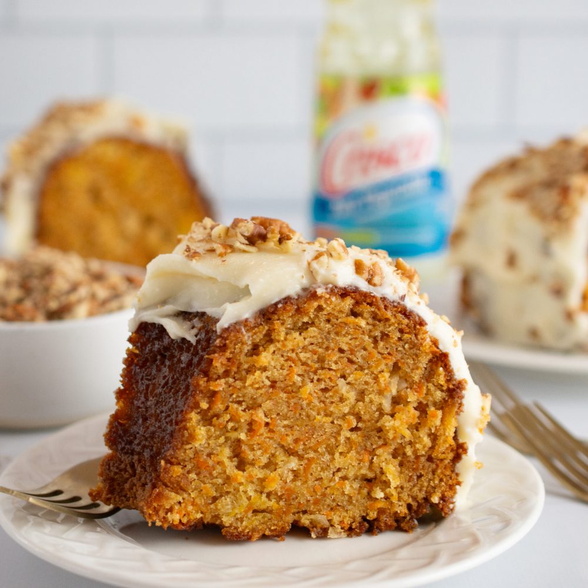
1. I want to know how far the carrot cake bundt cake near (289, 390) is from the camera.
Approx. 0.370 metres
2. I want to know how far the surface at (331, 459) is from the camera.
Approx. 0.377 metres
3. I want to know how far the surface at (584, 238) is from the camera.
Approx. 0.538 metres
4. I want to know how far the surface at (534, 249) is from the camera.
Approx. 0.551 metres
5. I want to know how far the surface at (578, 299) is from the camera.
Approx. 0.539 metres
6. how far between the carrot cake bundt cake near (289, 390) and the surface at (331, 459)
Approx. 0.024 metres
